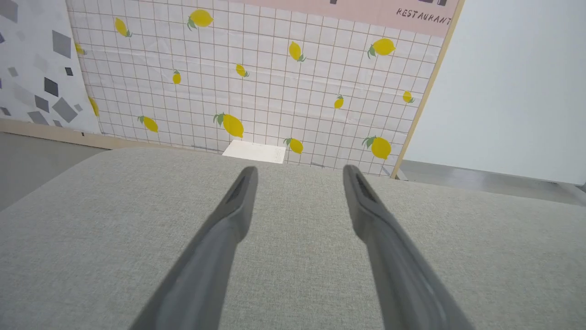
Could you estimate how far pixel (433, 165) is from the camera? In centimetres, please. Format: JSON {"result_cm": 107.0}
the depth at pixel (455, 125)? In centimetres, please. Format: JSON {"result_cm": 96.6}
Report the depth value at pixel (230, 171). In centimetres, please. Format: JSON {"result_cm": 34.2}
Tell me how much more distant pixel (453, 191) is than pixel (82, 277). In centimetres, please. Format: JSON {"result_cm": 20.6}
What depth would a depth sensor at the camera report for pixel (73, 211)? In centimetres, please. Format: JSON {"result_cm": 24.0}
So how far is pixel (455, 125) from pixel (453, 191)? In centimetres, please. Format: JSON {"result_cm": 75.5}
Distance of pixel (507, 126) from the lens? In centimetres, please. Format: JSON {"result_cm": 95.0}
